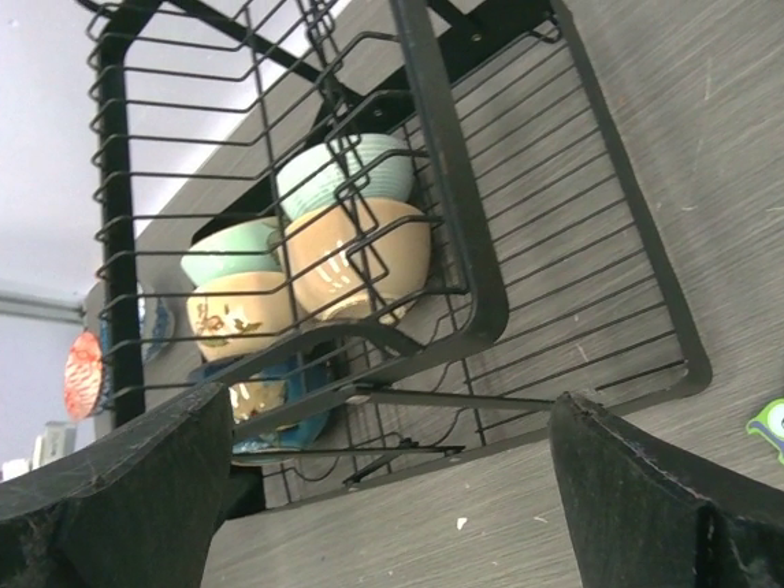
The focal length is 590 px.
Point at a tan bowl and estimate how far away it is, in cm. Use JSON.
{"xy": [322, 235], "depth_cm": 41.2}
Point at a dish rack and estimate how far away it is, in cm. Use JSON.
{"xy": [547, 312], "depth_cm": 41.1}
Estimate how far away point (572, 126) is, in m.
0.415
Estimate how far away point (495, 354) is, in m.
0.432
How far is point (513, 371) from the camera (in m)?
0.422
